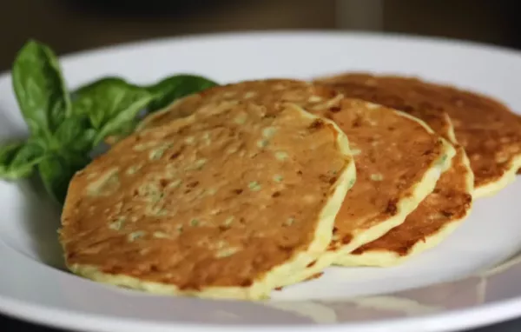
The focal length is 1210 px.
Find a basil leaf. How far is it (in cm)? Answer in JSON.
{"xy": [40, 89], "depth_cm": 48.4}
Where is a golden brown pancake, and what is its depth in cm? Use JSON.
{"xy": [369, 147], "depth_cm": 43.0}
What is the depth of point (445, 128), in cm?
45.2
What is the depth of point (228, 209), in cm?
39.5
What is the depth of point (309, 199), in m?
0.39
